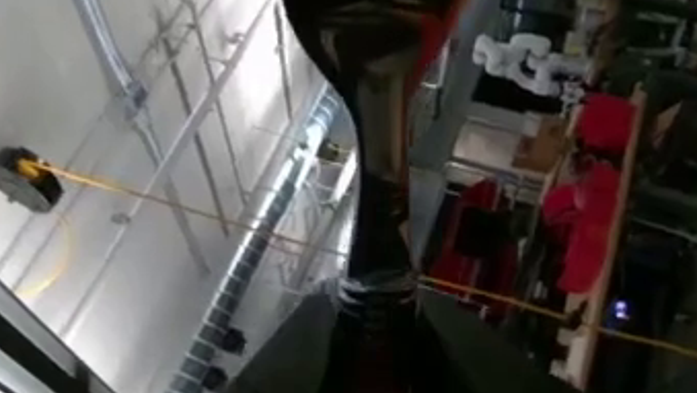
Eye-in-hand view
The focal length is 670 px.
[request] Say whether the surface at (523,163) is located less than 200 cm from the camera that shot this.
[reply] no
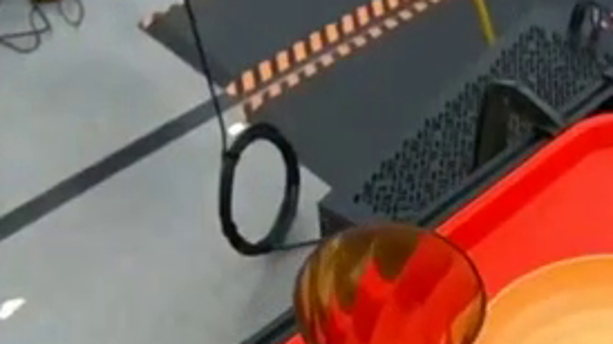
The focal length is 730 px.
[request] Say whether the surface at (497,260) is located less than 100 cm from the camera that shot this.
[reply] yes
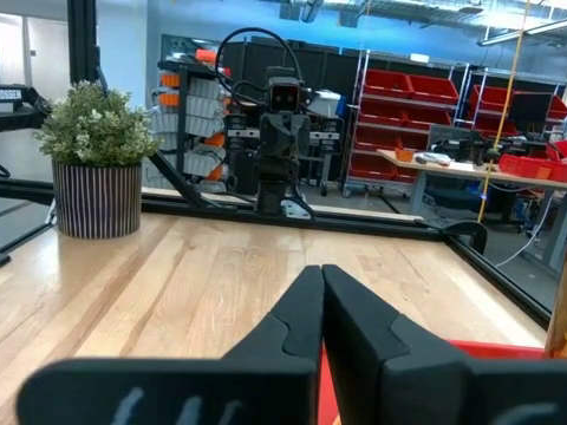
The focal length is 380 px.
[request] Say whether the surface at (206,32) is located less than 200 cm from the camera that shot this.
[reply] no
